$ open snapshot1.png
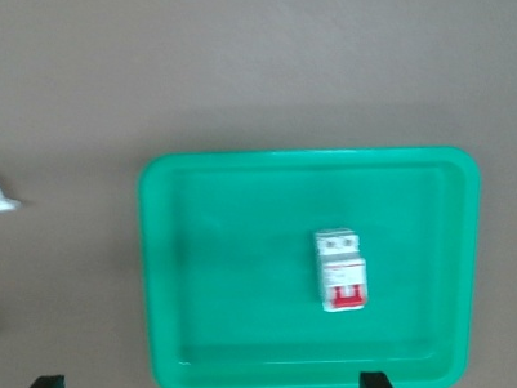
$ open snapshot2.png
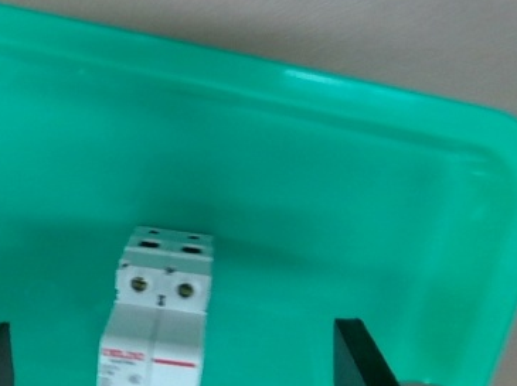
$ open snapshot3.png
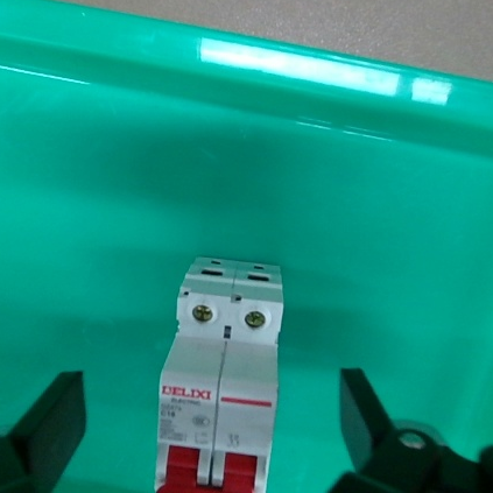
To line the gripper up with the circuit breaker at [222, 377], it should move 5 millimetres right and 16 millimetres up.
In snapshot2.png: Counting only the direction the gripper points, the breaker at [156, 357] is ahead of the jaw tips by 20 millimetres.
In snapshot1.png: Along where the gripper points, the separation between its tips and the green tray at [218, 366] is 369 millimetres.
